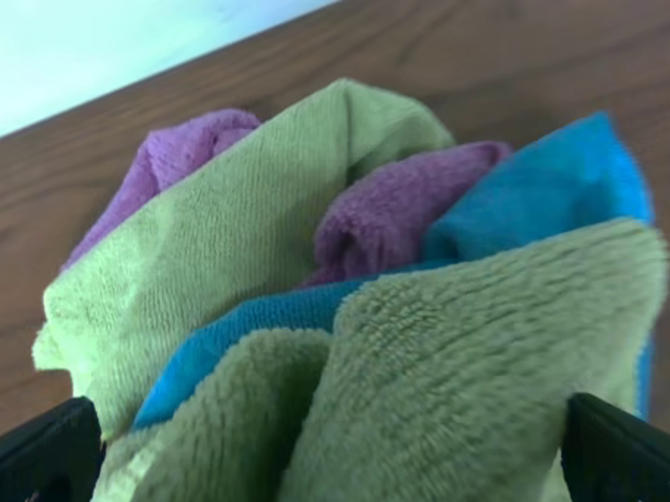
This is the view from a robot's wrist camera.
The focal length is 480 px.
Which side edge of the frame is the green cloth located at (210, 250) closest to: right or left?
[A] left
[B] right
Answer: [A]
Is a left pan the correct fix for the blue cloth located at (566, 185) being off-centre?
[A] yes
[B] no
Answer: [B]
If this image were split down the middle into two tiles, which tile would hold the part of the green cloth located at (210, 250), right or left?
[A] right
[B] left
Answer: [B]
